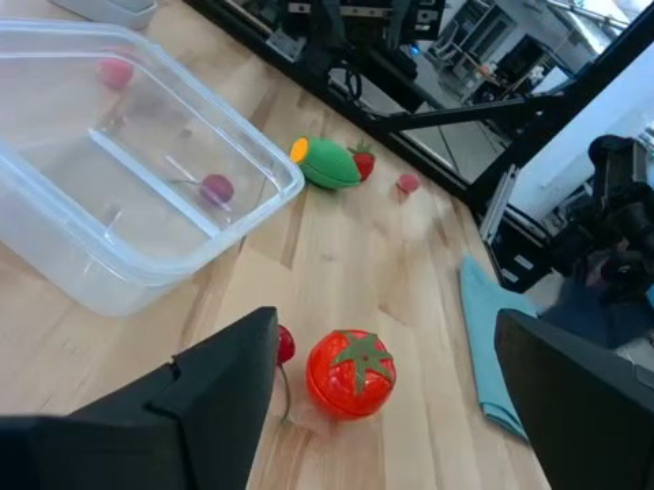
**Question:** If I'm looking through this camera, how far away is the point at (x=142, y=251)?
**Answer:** 28.7 cm.

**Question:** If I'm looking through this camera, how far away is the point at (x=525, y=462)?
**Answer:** 37.6 cm.

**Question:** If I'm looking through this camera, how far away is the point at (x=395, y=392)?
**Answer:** 33.9 cm.

